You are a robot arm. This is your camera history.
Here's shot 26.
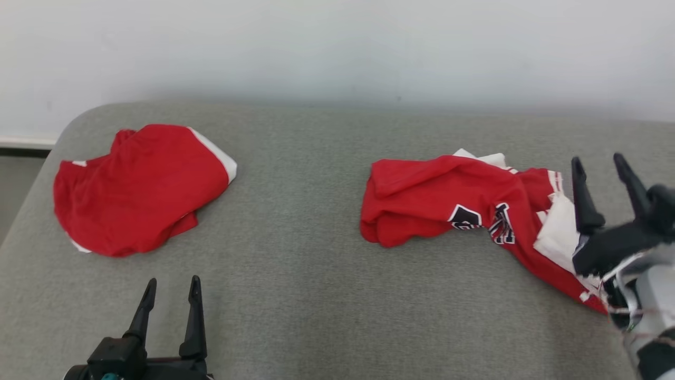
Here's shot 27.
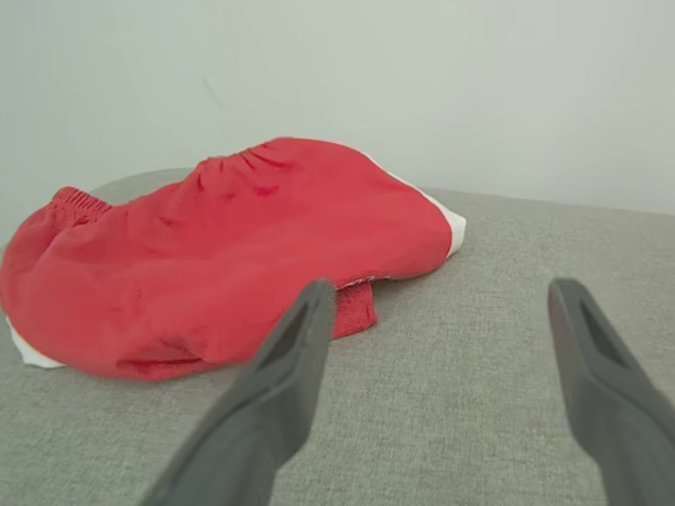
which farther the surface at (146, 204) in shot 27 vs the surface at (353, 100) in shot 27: the surface at (353, 100) in shot 27
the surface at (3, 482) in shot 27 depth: 22.2 cm
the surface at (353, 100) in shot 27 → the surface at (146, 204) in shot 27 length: 32.6 cm
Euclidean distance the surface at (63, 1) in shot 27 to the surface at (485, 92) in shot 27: 47.5 cm
